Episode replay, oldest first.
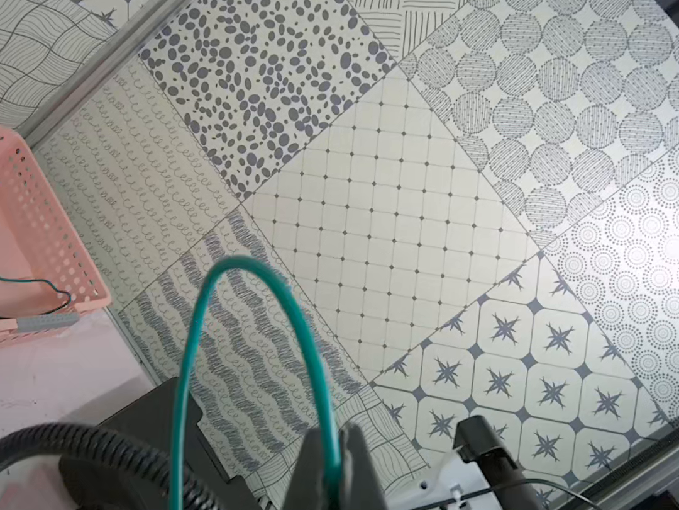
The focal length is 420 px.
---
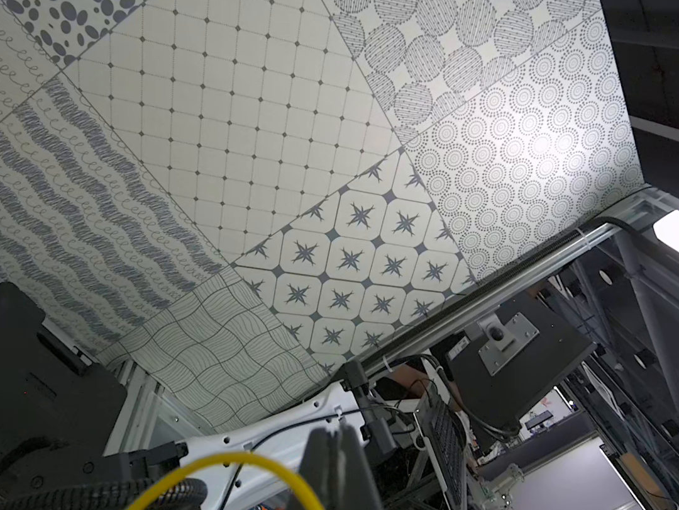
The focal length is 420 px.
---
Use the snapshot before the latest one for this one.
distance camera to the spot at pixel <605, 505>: 672 mm
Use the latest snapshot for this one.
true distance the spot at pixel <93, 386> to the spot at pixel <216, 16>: 502 mm
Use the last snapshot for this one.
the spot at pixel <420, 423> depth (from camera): 787 mm
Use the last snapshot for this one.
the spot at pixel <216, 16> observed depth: 530 mm
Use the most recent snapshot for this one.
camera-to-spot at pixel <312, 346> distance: 825 mm
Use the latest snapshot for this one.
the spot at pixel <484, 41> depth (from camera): 588 mm
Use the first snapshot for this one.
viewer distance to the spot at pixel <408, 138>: 667 mm
